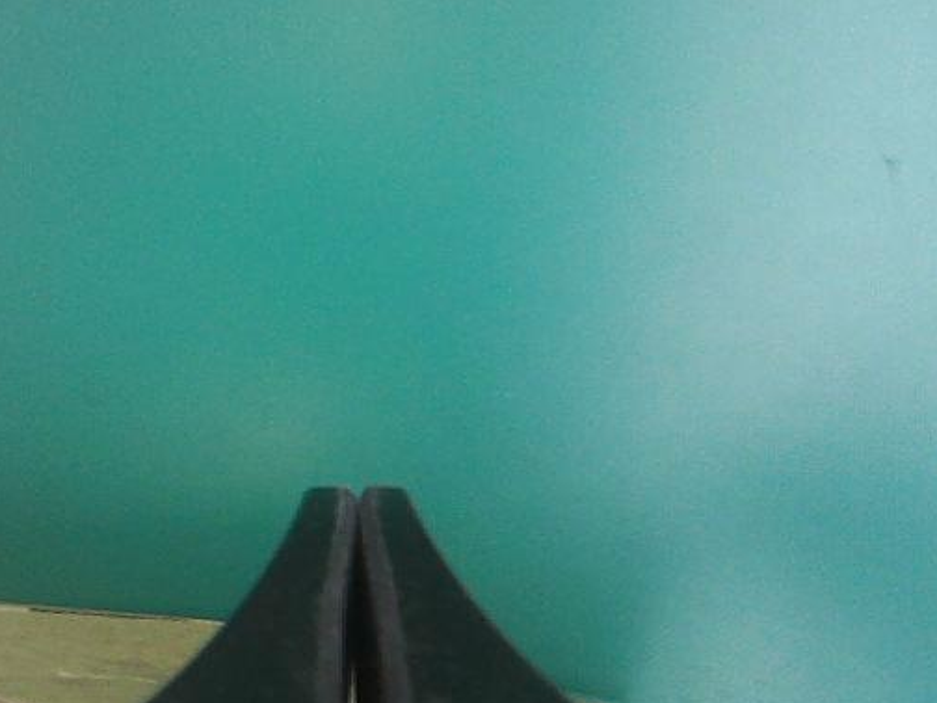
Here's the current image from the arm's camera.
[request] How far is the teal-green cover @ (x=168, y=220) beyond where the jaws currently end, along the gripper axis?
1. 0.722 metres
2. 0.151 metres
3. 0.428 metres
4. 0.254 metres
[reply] 4. 0.254 metres
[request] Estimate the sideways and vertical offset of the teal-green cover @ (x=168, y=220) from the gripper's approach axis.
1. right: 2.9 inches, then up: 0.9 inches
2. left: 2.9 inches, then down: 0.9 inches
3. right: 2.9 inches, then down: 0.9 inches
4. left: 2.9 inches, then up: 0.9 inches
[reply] 2. left: 2.9 inches, then down: 0.9 inches
